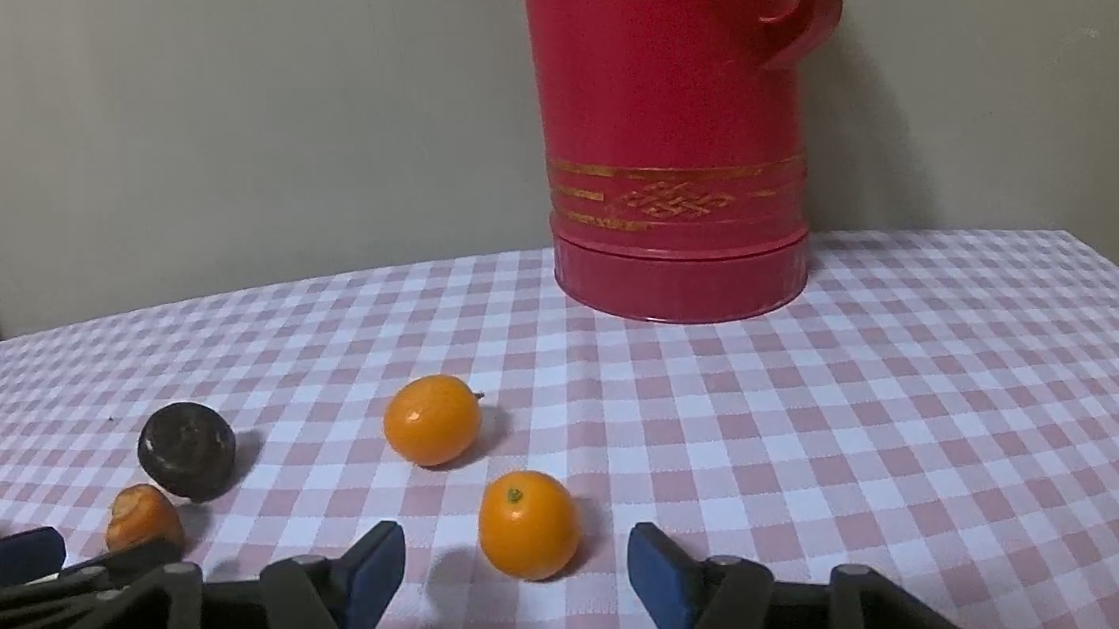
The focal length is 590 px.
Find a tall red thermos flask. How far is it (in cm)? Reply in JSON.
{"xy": [674, 10], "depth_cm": 20.0}
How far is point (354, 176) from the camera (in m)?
0.391
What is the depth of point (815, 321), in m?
0.265
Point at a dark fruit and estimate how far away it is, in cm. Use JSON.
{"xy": [186, 449], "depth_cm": 20.6}
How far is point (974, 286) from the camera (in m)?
0.275
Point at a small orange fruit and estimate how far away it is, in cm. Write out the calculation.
Location: (529, 527)
Edge pixels: (529, 471), (529, 579)
Span in the image = 579 - 471 = 108 px
Actual span: about 3.0 cm
Distance from the camera = focal length * actual span / span in the image = 590 * 3.0 / 108 = 16.4 cm
